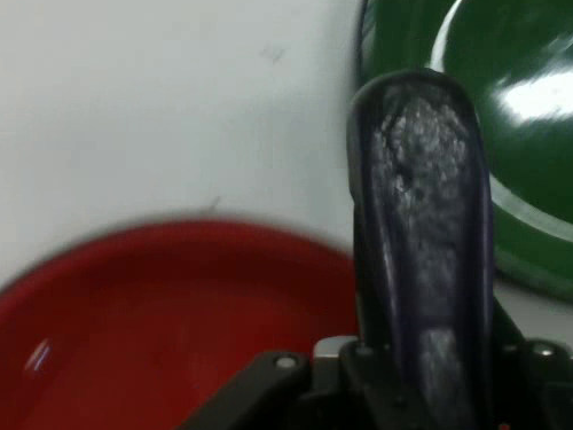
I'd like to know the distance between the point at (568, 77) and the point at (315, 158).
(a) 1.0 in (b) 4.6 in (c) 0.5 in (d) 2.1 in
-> (b) 4.6 in
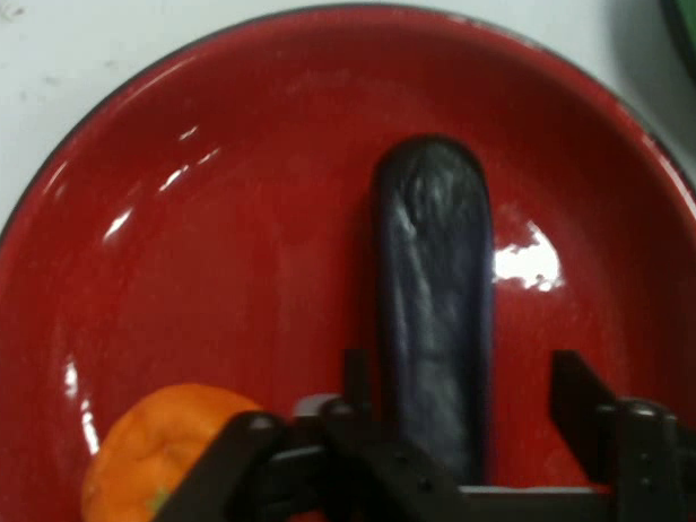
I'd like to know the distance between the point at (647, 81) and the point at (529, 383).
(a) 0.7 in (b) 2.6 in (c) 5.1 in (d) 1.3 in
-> (c) 5.1 in
